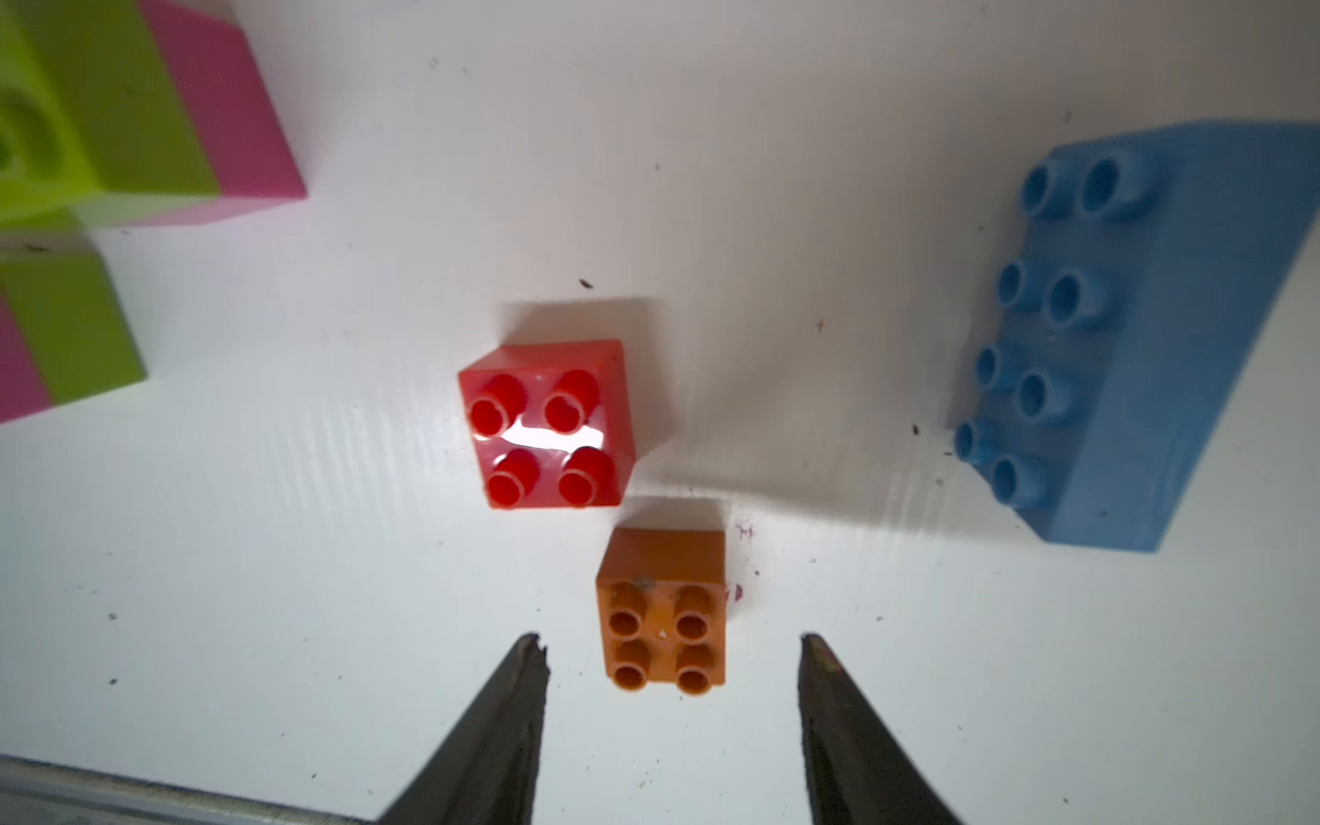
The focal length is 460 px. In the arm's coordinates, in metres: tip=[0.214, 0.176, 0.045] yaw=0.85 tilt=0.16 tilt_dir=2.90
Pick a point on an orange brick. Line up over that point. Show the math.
Orange brick: at (661, 607)
Where the gripper would land: (674, 620)
Gap right in the image ≈ -0.003 m
Gap up in the image ≈ 0.001 m
Image right, in the arm's axes = (cos(yaw), sin(yaw)) = (cos(0.85), sin(0.85)) = (0.660, 0.751)
Image up, in the arm's axes = (-sin(yaw), cos(yaw)) = (-0.751, 0.660)
Move = gap right * image right + gap up * image up = -0.003 * (0.660, 0.751) + 0.001 * (-0.751, 0.660) = (-0.003, -0.002) m
Goal = tip + move = (0.214, 0.176) + (-0.003, -0.002) = (0.211, 0.174) m
Length of the move = sqrt((-0.003)^2 + (-0.002)^2) = 0.004 m
Already lined up (within 0.02 m)? 0.004 < 0.02, so yes
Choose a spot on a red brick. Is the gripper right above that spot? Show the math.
Red brick: at (551, 421)
Where the gripper would land: (674, 620)
Gap right in the image ≈ -0.026 m
Gap up in the image ≈ 0.045 m
Image right, in the arm's axes = (cos(yaw), sin(yaw)) = (cos(0.85), sin(0.85)) = (0.660, 0.751)
Image up, in the arm's axes = (-sin(yaw), cos(yaw)) = (-0.751, 0.660)
Move = gap right * image right + gap up * image up = -0.026 * (0.660, 0.751) + 0.045 * (-0.751, 0.660) = (-0.051, 0.010) m
Goal = tip + move = (0.214, 0.176) + (-0.051, 0.010) = (0.163, 0.186) m
Length of the move = sqrt((-0.051)^2 + 0.010^2) = 0.052 m
Lined up (within 0.02 m)? 0.052 >= 0.02, so no
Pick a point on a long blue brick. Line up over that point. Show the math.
Long blue brick: at (1135, 335)
Where the gripper would land: (674, 620)
Gap right in the image ≈ 0.072 m
Gap up in the image ≈ 0.066 m
Image right, in the arm's axes = (cos(yaw), sin(yaw)) = (cos(0.85), sin(0.85)) = (0.660, 0.751)
Image up, in the arm's axes = (-sin(yaw), cos(yaw)) = (-0.751, 0.660)
Move = gap right * image right + gap up * image up = 0.072 * (0.660, 0.751) + 0.066 * (-0.751, 0.660) = (-0.002, 0.098) m
Goal = tip + move = (0.214, 0.176) + (-0.002, 0.098) = (0.212, 0.274) m
Length of the move = sqrt((-0.002)^2 + 0.098^2) = 0.098 m
Already lined up (within 0.02 m)? 0.098 >= 0.02, so no
